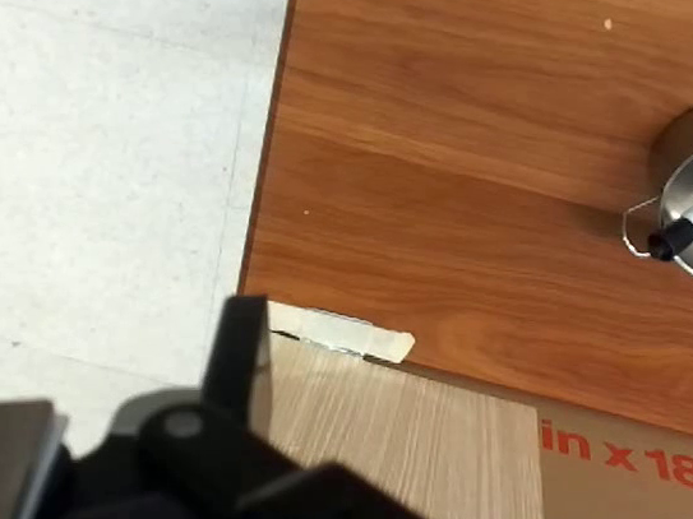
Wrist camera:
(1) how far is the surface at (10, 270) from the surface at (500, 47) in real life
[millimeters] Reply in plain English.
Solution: The distance from the surface at (500, 47) to the surface at (10, 270) is 1370 millimeters.
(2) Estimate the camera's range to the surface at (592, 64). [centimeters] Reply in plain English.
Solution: The distance between the lens and the surface at (592, 64) is 56.5 centimeters.
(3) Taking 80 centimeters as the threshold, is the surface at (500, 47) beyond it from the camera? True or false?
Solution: false
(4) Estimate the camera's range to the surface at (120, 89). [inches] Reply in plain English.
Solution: Relative to the camera, the surface at (120, 89) sits at a depth of 60.1 inches.
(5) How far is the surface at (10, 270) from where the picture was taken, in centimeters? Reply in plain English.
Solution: The distance from the camera to the surface at (10, 270) is 173.2 centimeters.
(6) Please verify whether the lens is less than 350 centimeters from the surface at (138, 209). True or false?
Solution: true
